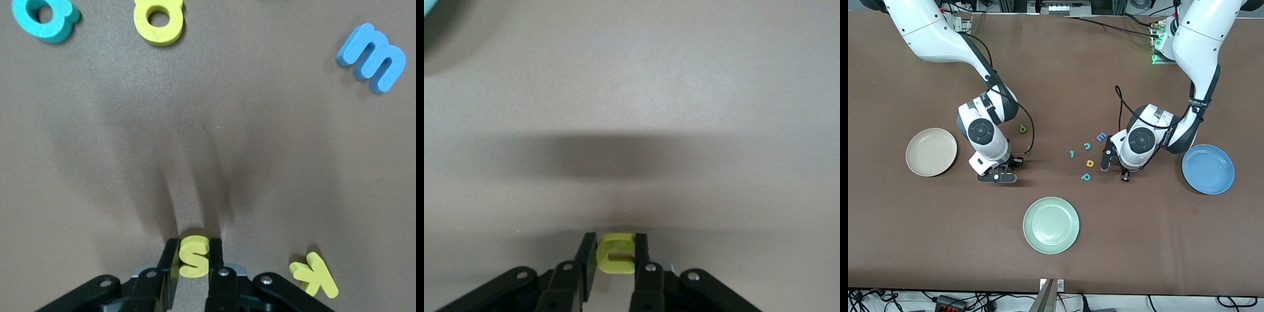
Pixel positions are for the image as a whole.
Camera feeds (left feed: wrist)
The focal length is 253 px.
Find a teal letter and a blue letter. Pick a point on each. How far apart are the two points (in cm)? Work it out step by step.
Teal letter: pixel (45, 16), depth ≈ 12.8 cm
Blue letter: pixel (371, 58), depth ≈ 14.2 cm
Offset in the image plane ≈ 17.6 cm
Depth offset = 14.2 - 12.8 = 1.4 cm
Straight-line distance = sqrt(offset in the image plane^2 + depth offset^2) = sqrt(17.6^2 + 1.4^2) = 17.7 cm
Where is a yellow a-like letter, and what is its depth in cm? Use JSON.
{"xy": [158, 21], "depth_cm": 13.4}
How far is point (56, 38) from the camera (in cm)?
12.7
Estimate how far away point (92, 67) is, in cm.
13.5
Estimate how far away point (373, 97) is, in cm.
15.3
